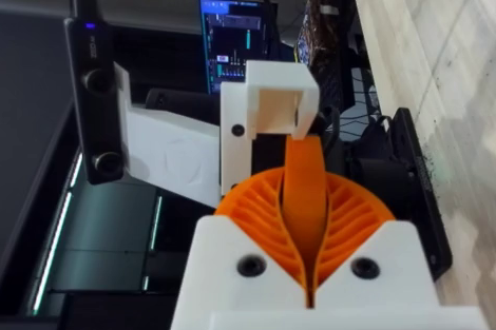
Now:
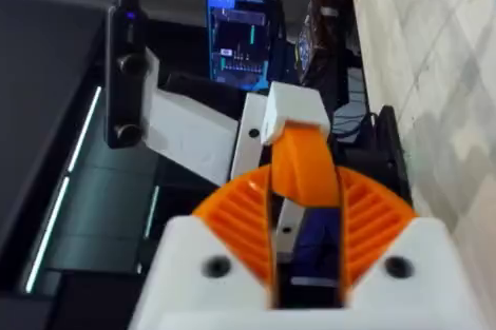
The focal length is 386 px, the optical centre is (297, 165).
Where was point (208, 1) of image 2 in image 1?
[201, 7]
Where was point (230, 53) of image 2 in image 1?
[226, 59]
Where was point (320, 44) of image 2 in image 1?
[321, 45]
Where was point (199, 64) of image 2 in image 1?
[196, 73]
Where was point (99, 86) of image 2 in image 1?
hidden
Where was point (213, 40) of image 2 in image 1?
[209, 47]
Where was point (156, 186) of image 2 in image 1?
[159, 196]
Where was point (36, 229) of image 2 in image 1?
[39, 248]
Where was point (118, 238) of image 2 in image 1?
[123, 252]
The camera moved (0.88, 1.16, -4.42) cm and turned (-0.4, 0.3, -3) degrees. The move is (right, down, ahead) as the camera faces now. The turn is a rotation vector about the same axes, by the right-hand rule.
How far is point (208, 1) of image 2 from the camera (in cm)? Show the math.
Match in image 1: (201, 7)
Lens distortion: small
With the camera's turn undone = (201, 7) rotated by (0.4, -0.3, 3) degrees = (207, -1)
Disparity in y = -1 - 1 = -2 px, too small to triangulate
Estimated depth ~ 171.4 cm
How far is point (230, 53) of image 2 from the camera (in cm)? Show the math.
Match in image 1: (226, 59)
Lens distortion: small
With the camera's turn undone = (226, 59) rotated by (0.4, -0.3, 3) degrees = (230, 52)
Disparity in y = 52 - 53 = -1 px, too small to triangulate
Estimated depth ~ 188.9 cm
